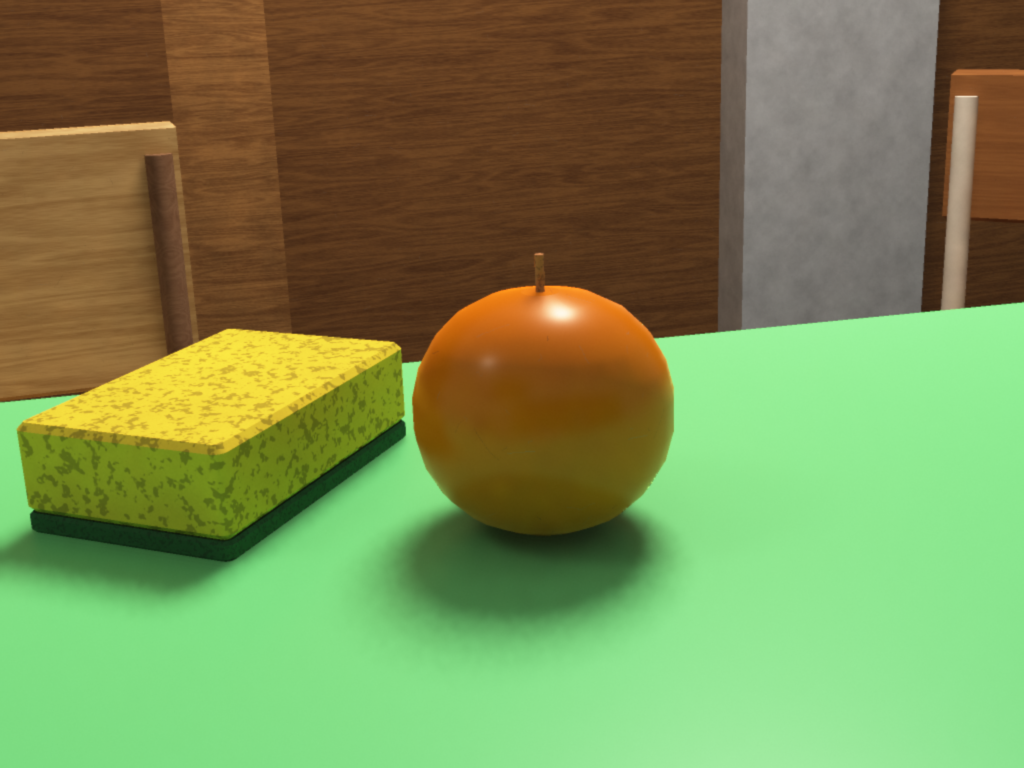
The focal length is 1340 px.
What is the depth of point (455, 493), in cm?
35.3
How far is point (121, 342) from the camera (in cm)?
139.5
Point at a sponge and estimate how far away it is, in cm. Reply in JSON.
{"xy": [213, 442], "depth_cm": 35.2}
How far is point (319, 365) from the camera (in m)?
0.42
